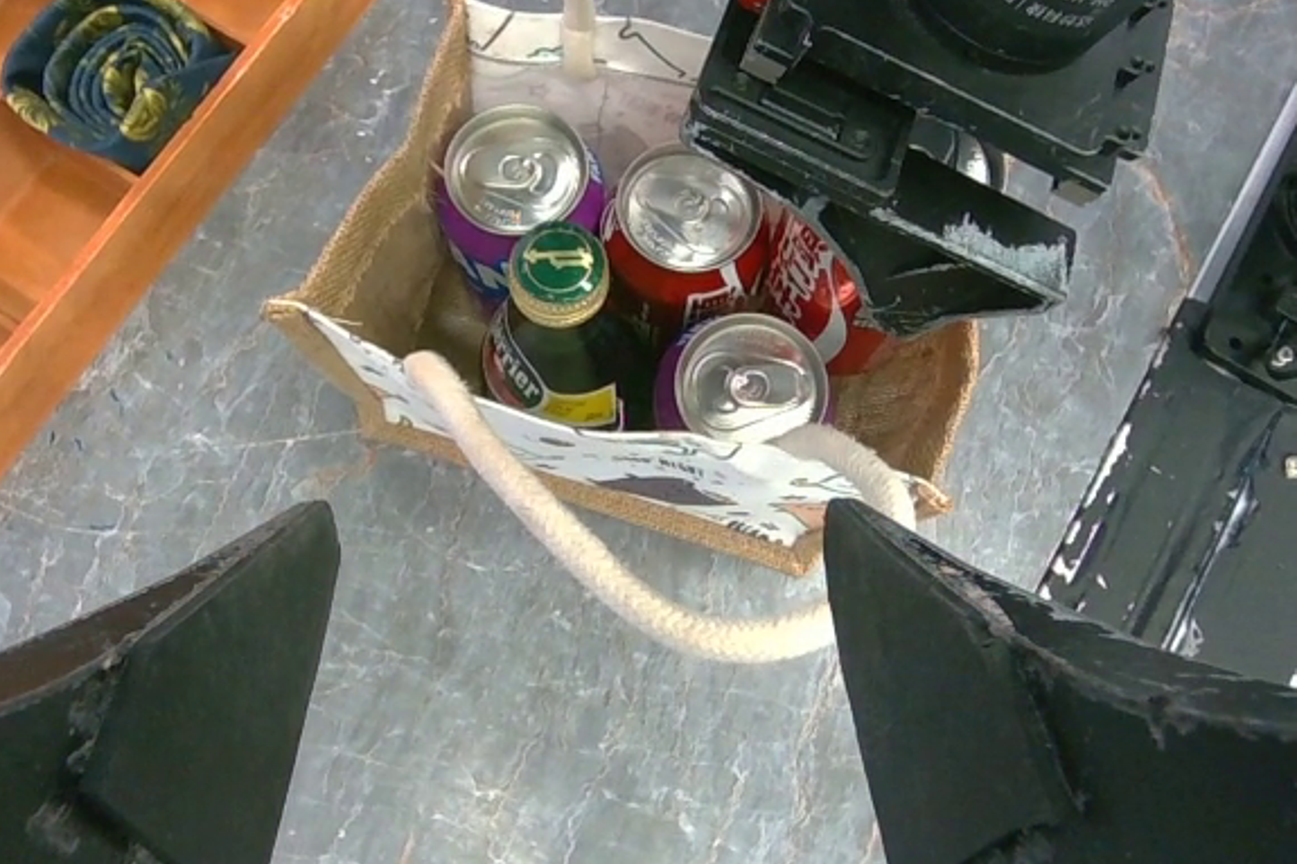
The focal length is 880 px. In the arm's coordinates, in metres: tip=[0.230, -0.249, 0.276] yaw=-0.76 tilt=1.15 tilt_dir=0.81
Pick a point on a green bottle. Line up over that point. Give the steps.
Green bottle: pixel (558, 278)
Going straight down, the gripper lands at: (582, 597)
Error right in the picture ≈ -0.006 m
Error up in the picture ≈ 0.076 m
Picture right, in the arm's axes = (cos(yaw), sin(yaw)) = (cos(-0.76), sin(-0.76)) = (0.725, -0.689)
Picture up, in the arm's axes = (-sin(yaw), cos(yaw)) = (0.689, 0.725)
Move = error right · picture right + error up · picture up = -0.006 · (0.725, -0.689) + 0.076 · (0.689, 0.725) = (0.048, 0.059) m
Goal = tip + move = (0.230, -0.249) + (0.048, 0.059) = (0.278, -0.190) m
Distance to move = √(0.048² + 0.059²) = 0.076 m
Lined up before the move (within 0.02 m)? 0.076 ≥ 0.02, so no
